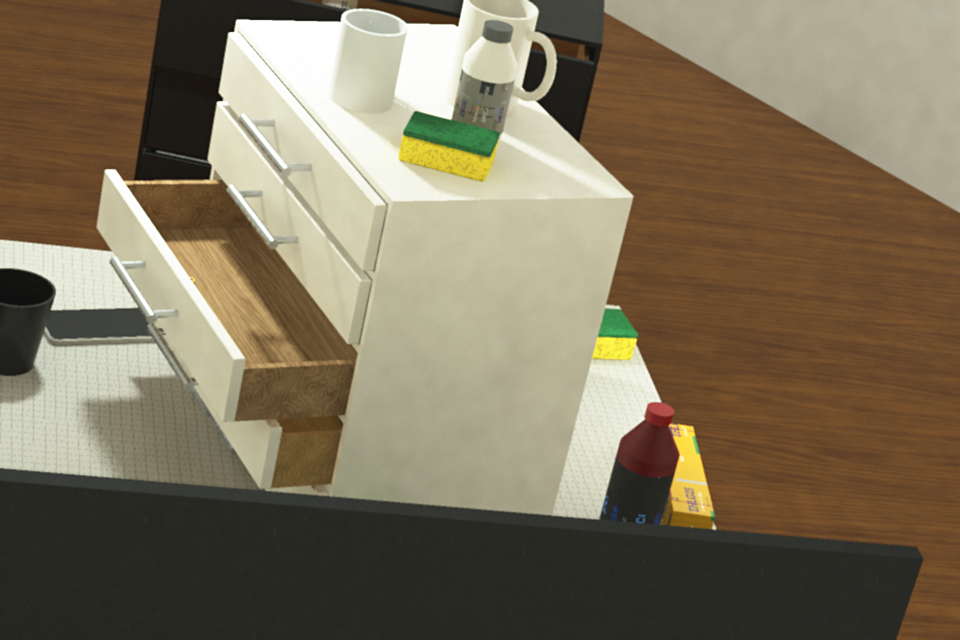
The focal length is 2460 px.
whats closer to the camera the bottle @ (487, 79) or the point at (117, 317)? Comparing how far the bottle @ (487, 79) and the point at (117, 317) are from the camera, the nearer is the bottle @ (487, 79).
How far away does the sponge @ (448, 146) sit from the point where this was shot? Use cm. The camera's distance to the sponge @ (448, 146) comes out to 241 cm.
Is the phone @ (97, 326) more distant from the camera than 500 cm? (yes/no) no
